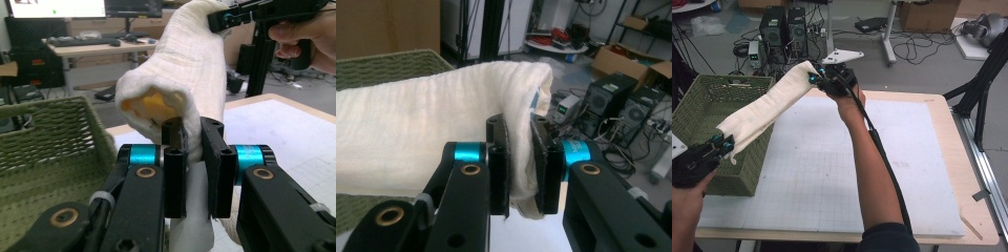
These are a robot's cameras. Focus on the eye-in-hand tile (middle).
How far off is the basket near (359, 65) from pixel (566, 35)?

2.6 metres

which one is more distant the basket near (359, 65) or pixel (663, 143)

pixel (663, 143)

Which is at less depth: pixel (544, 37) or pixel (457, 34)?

pixel (457, 34)

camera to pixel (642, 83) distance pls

2.2 metres

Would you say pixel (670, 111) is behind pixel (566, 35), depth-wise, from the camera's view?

no

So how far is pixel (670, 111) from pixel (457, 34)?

2.0 metres

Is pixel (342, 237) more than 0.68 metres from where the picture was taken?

no

